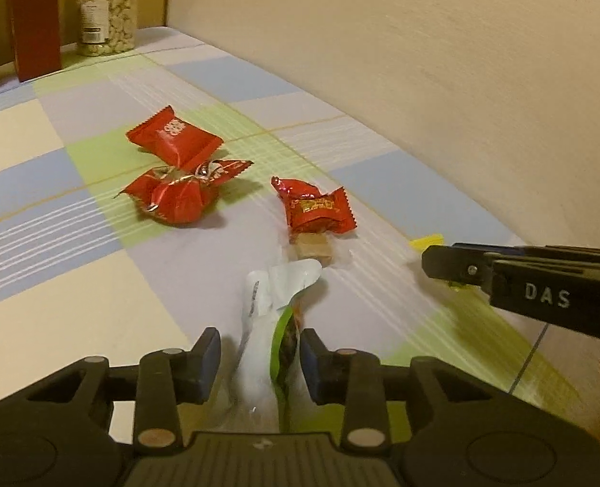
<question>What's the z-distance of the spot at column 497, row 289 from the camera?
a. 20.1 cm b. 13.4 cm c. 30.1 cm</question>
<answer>b</answer>
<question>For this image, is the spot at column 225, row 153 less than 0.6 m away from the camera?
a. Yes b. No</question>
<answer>a</answer>
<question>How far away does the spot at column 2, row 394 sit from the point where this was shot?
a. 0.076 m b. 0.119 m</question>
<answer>b</answer>
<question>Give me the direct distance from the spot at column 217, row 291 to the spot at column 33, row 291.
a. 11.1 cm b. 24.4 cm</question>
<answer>a</answer>
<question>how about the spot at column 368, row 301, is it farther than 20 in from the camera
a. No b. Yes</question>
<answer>a</answer>
